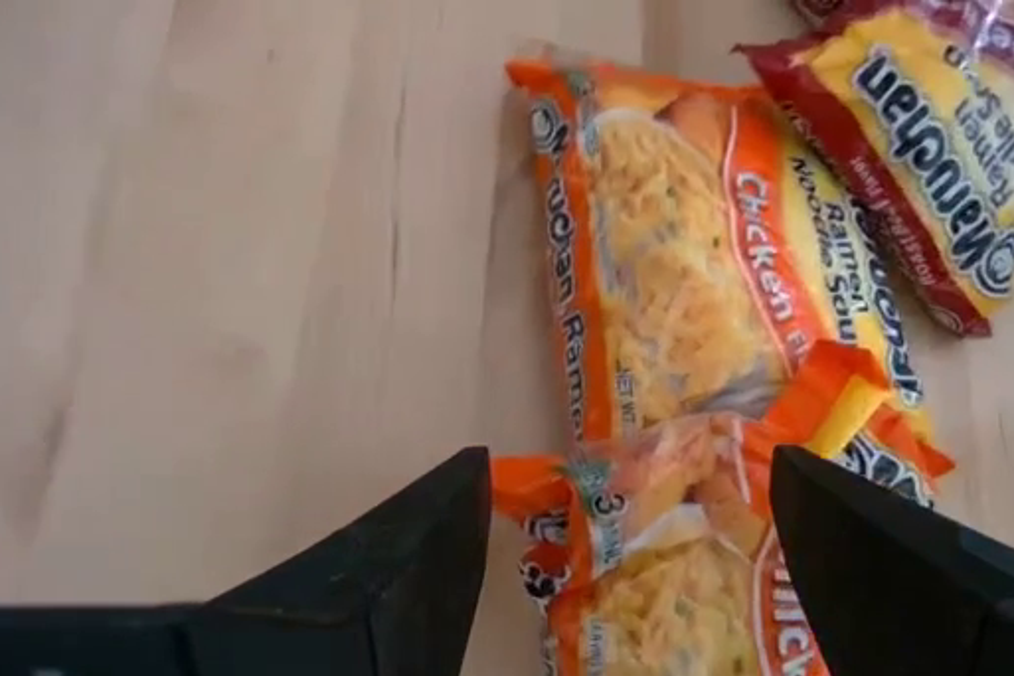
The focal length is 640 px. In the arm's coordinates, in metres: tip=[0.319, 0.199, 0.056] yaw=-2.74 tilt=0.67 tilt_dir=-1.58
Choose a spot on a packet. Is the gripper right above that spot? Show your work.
Packet: at (924, 91)
Spot straight below the gripper: (626, 471)
Offset right in the picture: about 0.097 m
Offset up in the picture: about 0.110 m
Picture right, in the arm's axes = (cos(yaw), sin(yaw)) = (cos(-2.74), sin(-2.74)) = (-0.920, -0.391)
Picture up, in the arm's axes = (-sin(yaw), cos(yaw)) = (0.391, -0.920)
Move = offset right * picture right + offset up * picture up = 0.097 * (-0.920, -0.391) + 0.110 * (0.391, -0.920) = (-0.046, -0.139) m
Goal = tip + move = (0.319, 0.199) + (-0.046, -0.139) = (0.273, 0.060) m
Distance to move = sqrt((-0.046)^2 + (-0.139)^2) = 0.146 m
Lined up (within 0.02 m)? 0.146 >= 0.02, so no
